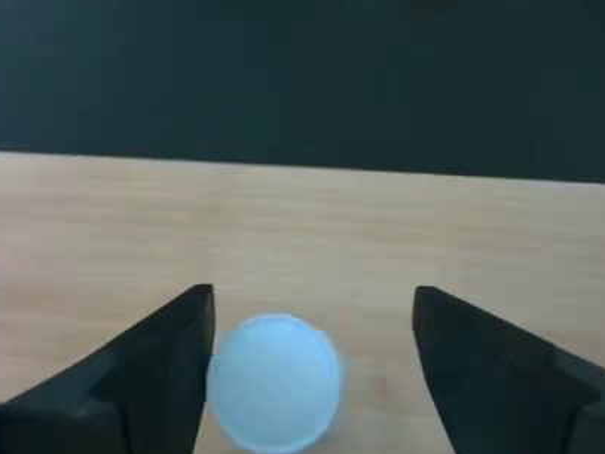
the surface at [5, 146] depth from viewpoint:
24 centimetres
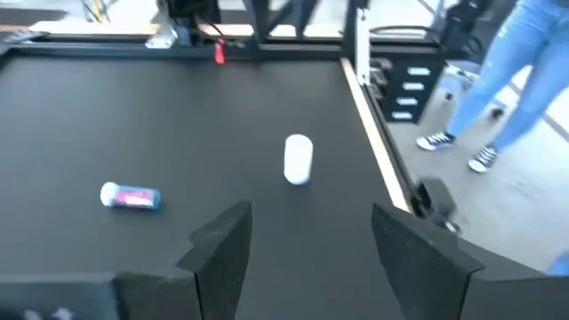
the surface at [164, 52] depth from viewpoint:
61 centimetres
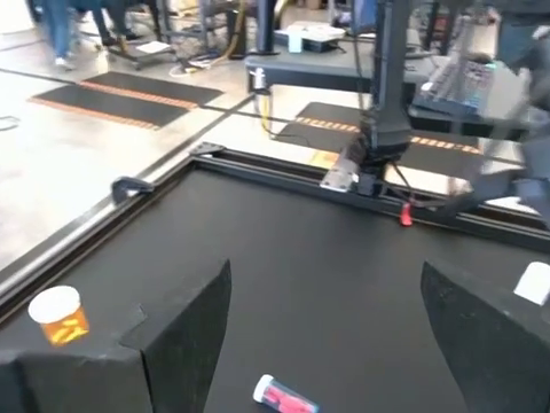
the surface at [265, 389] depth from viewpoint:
37 centimetres
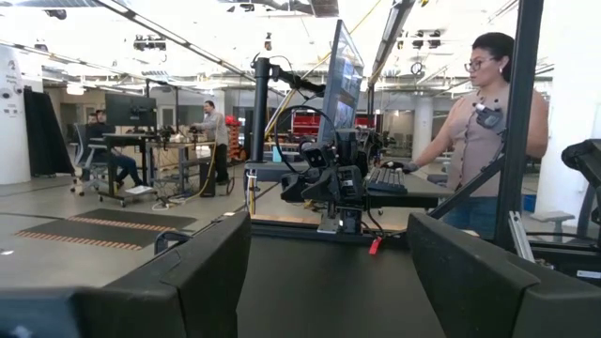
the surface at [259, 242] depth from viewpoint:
60 centimetres
